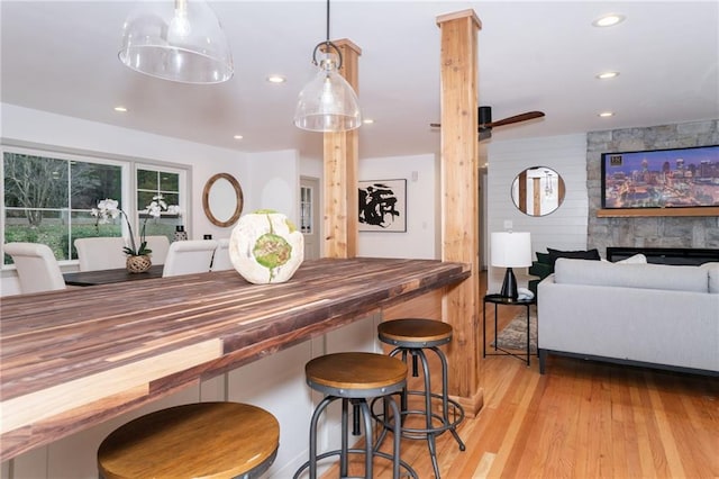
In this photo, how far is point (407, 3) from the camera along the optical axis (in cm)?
246

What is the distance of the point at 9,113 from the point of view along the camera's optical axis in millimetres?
4508

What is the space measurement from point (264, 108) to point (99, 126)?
224 cm

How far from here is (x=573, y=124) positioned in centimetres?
544

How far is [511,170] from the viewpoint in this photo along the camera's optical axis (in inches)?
254

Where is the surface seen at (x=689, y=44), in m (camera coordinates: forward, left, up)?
(3.06, -2.31, 1.37)

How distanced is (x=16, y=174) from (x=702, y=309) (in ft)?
20.5

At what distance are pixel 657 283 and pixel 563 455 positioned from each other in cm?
150

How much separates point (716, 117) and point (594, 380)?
3994 mm

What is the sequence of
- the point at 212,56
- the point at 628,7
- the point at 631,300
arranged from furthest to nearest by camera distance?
the point at 631,300
the point at 628,7
the point at 212,56

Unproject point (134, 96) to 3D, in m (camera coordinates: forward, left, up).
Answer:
(4.19, 2.16, 1.38)

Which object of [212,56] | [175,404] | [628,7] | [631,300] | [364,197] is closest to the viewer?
[175,404]

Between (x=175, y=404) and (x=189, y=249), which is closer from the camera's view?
(x=175, y=404)

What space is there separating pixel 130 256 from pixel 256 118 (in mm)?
2324

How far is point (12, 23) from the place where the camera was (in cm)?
269

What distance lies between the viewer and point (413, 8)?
2.51 meters

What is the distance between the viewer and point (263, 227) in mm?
1452

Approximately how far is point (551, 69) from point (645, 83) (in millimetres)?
1098

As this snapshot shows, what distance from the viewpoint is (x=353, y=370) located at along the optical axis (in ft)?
5.16

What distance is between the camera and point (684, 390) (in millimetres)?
3016

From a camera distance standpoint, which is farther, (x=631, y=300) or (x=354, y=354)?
(x=631, y=300)

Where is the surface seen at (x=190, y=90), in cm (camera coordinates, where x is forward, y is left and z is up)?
(402, 156, 137)

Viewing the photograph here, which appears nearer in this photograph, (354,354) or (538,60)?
(354,354)
